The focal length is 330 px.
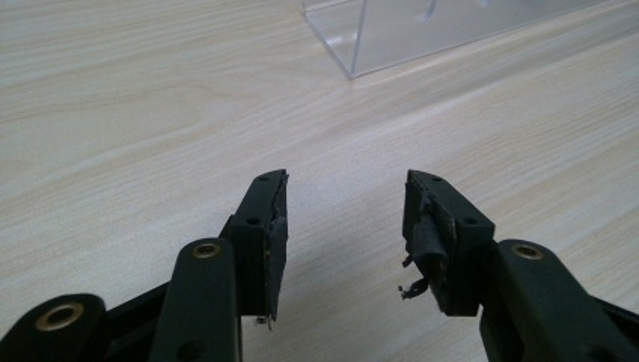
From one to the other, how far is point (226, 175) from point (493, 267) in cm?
10.9

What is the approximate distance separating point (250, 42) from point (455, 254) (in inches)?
6.45

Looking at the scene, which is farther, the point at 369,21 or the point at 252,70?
the point at 252,70

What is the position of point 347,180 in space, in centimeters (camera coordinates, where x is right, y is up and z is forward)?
(1.2, 0.0, 14.5)

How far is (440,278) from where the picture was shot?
79 mm

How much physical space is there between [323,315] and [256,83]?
118 mm

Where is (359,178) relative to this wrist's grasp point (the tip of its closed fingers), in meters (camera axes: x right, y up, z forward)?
(0.008, 0.009, 0.032)

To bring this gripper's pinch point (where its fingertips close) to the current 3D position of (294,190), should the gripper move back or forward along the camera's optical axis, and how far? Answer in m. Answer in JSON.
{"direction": "forward", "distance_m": 0.027}

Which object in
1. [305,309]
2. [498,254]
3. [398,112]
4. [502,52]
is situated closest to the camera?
[498,254]

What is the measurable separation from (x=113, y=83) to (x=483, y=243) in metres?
0.18

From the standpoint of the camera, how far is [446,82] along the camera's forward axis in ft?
0.59

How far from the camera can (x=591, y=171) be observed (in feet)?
0.51

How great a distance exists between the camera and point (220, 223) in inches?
5.18

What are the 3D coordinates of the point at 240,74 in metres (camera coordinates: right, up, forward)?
(-0.042, 0.057, 0.174)

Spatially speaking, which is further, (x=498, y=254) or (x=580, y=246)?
(x=580, y=246)

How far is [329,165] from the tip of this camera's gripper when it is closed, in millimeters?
38

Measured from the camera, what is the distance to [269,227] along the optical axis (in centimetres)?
7.7

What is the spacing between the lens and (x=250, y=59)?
7.09 inches

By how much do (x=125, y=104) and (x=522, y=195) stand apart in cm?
19.2

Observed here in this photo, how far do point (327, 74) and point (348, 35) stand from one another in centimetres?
3.5

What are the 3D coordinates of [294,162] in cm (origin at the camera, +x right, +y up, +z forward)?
(-1.1, 0.9, 14.8)

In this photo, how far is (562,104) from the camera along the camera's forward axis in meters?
0.18

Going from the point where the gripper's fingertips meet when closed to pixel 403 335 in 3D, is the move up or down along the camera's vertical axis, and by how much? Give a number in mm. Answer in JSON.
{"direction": "down", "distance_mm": 47}

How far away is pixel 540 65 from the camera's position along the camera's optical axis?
191 millimetres

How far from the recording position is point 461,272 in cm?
7.5

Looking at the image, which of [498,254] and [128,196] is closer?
[498,254]

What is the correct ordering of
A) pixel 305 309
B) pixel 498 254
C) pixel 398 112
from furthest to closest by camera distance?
pixel 398 112 > pixel 305 309 > pixel 498 254
